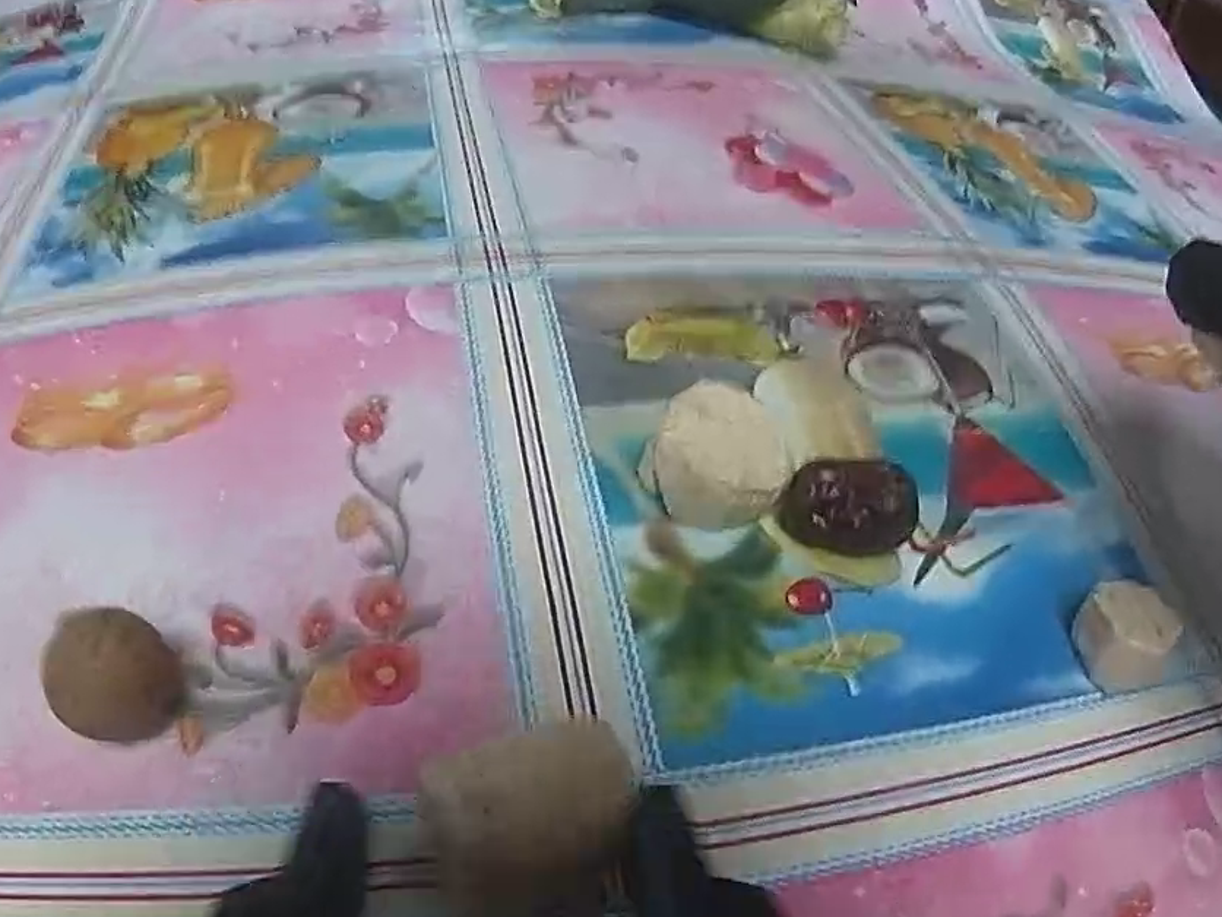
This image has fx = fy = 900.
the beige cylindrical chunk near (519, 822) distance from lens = 11.2 centimeters
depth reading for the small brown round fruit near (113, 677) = 13.1 centimeters
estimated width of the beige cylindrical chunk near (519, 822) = 2.8 centimeters
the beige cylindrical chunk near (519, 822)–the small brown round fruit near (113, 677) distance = 6.7 centimeters
